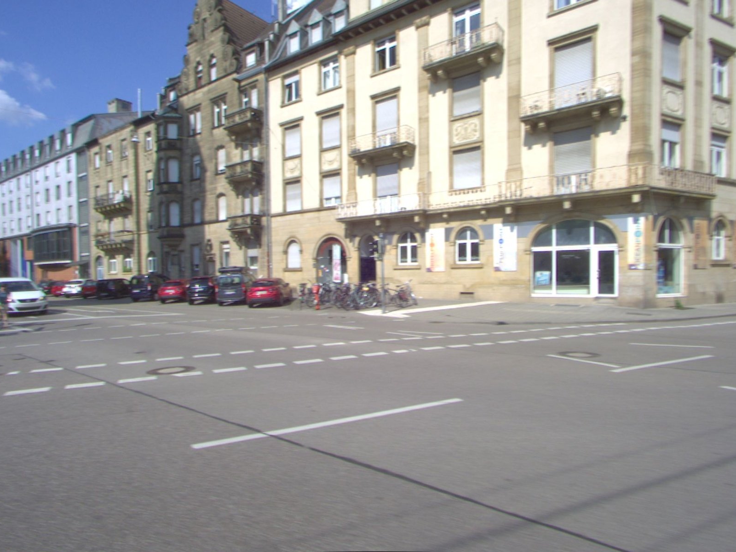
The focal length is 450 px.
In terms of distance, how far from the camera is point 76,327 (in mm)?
15579

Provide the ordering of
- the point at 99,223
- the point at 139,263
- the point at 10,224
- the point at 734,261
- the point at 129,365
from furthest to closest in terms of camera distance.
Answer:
the point at 10,224, the point at 99,223, the point at 139,263, the point at 734,261, the point at 129,365

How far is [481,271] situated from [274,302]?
10.8 m

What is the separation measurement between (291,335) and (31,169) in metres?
68.8

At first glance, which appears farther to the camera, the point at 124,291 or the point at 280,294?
the point at 124,291

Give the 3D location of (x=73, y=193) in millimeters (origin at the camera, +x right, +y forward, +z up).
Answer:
(-35386, 54874, 9504)

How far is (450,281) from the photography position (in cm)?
2360

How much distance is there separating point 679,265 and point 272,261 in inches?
947

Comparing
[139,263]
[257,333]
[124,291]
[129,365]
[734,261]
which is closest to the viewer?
[129,365]

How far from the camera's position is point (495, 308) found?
1944cm

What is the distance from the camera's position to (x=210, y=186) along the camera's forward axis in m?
36.8

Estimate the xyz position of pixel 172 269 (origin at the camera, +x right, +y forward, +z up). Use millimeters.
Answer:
(-17460, 40652, 518)

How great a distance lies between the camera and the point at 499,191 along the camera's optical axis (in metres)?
21.5

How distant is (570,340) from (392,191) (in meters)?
16.7

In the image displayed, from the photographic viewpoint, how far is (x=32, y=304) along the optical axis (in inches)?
800

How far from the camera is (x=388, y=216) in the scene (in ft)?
81.6

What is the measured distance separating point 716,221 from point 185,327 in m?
23.1

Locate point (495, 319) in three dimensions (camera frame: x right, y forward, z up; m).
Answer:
(4.60, 16.26, -1.53)

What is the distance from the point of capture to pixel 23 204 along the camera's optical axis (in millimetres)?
65994

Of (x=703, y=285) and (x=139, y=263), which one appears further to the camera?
(x=139, y=263)

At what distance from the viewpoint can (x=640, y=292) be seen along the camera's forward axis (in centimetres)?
1829

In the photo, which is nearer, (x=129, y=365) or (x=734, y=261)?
(x=129, y=365)

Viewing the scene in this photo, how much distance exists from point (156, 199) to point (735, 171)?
4259cm
